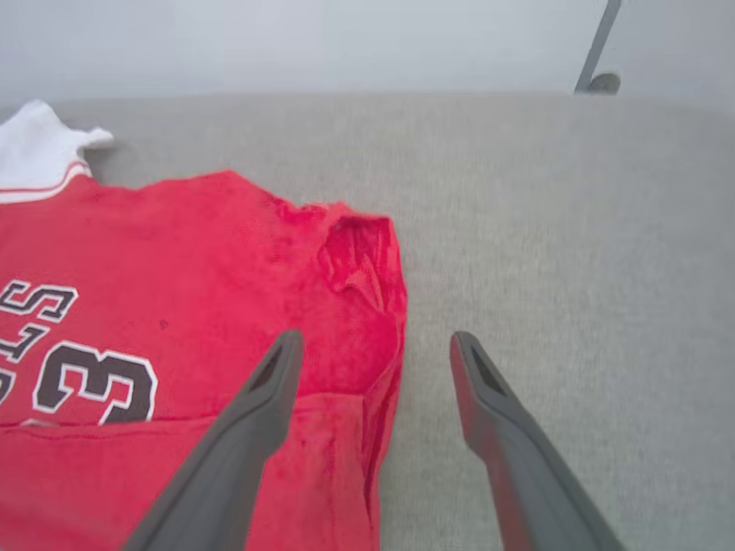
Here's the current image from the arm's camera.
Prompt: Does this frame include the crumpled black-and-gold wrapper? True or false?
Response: False

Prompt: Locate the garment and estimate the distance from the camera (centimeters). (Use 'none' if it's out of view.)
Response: x=148, y=291, 24.7 cm

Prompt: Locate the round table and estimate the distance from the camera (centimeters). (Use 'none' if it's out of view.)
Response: none

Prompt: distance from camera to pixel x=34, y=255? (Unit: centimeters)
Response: 27.2

